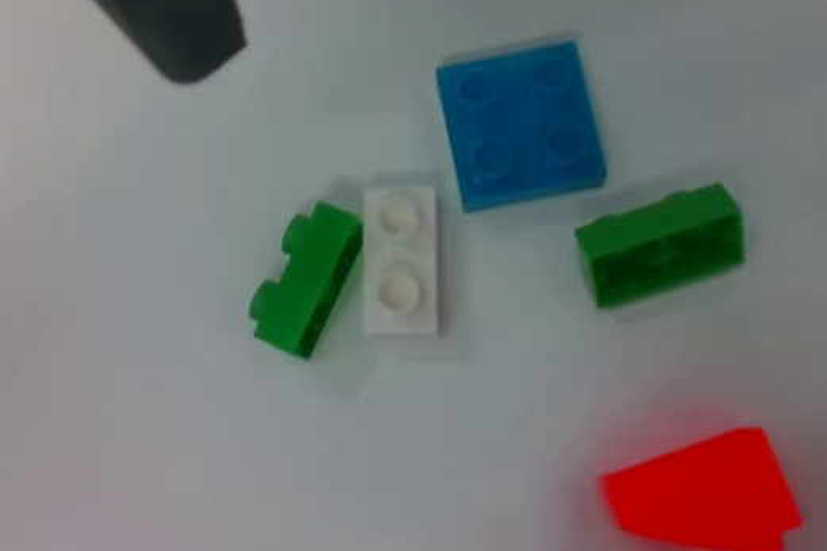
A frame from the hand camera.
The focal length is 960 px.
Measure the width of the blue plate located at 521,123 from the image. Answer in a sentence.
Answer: Measured across, the blue plate located at 521,123 comes to 3.1 centimetres.
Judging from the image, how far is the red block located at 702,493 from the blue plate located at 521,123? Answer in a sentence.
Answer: The real-world distance between the red block located at 702,493 and the blue plate located at 521,123 is approximately 8.1 centimetres.
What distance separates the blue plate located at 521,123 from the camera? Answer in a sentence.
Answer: The camera is separated from the blue plate located at 521,123 by 20.5 centimetres.
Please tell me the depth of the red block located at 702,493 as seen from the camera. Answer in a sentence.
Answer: The red block located at 702,493 is at a depth of 18.1 centimetres.
